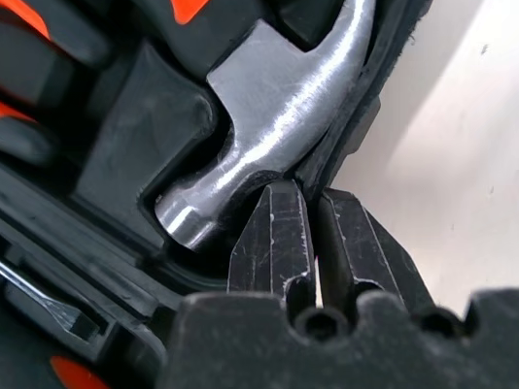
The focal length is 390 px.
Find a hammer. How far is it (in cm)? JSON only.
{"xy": [282, 93], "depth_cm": 9.9}
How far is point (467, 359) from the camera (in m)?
0.043
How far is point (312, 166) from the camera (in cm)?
10.4
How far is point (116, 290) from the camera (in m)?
0.119
